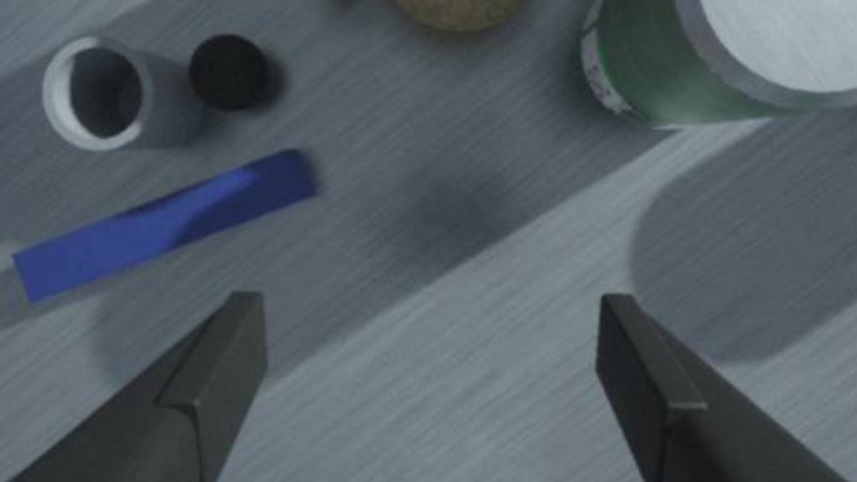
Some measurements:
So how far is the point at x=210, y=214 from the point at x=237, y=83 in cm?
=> 5 centimetres
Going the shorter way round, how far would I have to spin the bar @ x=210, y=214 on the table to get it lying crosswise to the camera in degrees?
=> 21°
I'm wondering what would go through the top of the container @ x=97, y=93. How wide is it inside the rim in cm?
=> 3 centimetres
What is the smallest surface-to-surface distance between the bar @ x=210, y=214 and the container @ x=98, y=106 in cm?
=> 2 centimetres
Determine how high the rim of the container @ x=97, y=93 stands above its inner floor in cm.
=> 4 centimetres
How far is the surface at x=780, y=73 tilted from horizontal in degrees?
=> 1°
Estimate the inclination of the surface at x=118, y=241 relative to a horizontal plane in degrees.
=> 0°
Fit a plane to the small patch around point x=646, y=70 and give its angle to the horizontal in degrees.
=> 90°
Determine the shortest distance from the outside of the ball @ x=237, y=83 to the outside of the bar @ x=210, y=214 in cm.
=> 2 centimetres
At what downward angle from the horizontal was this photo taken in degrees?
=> 82°
